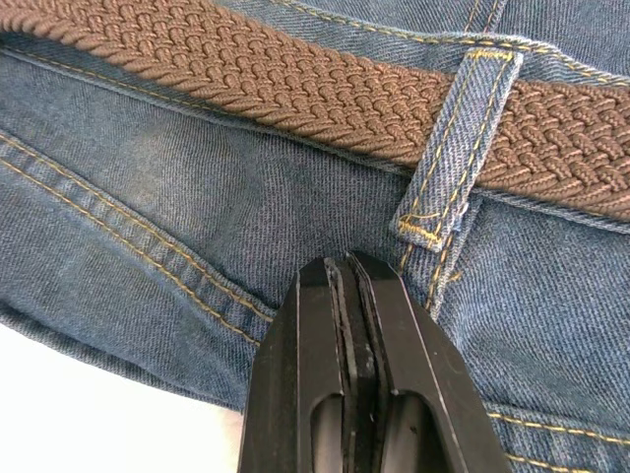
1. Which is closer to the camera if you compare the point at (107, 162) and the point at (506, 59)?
the point at (506, 59)
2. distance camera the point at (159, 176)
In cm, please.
11.0 centimeters
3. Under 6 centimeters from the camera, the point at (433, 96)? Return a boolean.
false
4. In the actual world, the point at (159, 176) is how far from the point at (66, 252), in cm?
3.4 centimeters
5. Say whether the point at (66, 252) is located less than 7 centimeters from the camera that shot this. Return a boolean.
false
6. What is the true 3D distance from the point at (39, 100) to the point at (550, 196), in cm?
14.9 centimeters
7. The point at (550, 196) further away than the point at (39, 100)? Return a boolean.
false
